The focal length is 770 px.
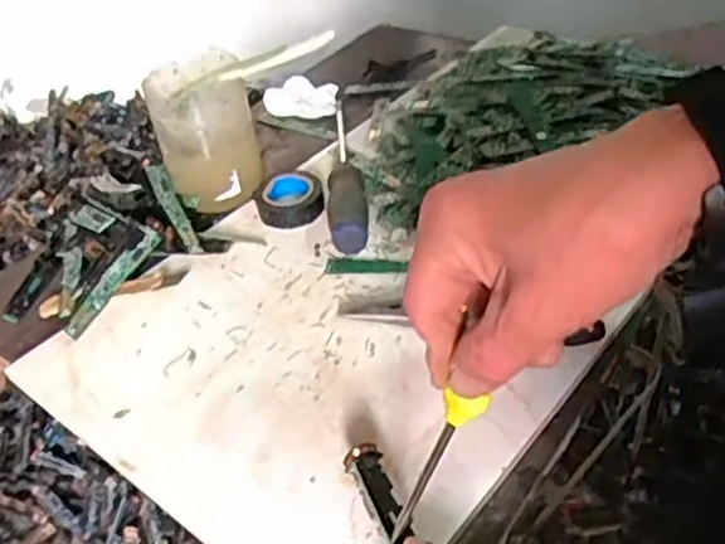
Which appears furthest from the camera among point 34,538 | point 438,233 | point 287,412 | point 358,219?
point 34,538

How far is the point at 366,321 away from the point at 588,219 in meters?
0.254

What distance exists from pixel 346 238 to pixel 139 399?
17.0 cm

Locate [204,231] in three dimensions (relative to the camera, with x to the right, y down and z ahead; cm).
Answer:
(-12.0, -3.1, 58.2)

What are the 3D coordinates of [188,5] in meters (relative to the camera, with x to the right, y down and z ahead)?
(-0.301, -0.459, 1.324)

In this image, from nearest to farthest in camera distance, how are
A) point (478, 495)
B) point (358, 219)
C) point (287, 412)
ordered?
1. point (478, 495)
2. point (287, 412)
3. point (358, 219)

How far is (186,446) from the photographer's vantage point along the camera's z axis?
42.9 centimetres

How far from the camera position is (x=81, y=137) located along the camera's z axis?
1.372m

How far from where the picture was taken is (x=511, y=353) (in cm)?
27.6

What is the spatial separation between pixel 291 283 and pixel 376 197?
0.356 ft

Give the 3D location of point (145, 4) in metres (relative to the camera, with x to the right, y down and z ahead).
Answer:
(-0.373, -0.460, 1.319)

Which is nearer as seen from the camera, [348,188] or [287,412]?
[287,412]

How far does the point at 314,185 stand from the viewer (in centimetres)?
58.0

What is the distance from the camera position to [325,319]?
495 millimetres

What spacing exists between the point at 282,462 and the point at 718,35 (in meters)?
1.184

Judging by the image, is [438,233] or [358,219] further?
[358,219]

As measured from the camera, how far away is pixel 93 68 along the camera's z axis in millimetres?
1392

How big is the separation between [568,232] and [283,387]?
24.4 centimetres

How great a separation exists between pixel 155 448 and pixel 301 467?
0.280ft

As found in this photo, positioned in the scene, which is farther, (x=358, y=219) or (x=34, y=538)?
(x=34, y=538)

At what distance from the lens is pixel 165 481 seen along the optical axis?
0.415m

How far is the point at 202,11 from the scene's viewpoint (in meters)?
1.331

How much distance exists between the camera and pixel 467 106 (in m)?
0.604
